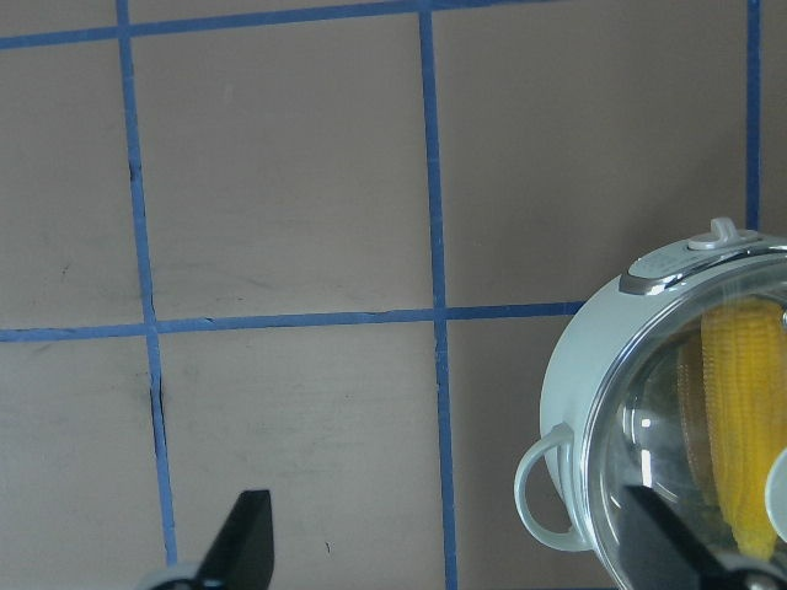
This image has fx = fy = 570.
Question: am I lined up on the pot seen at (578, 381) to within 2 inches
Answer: no

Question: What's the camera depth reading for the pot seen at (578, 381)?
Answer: about 13.7 inches

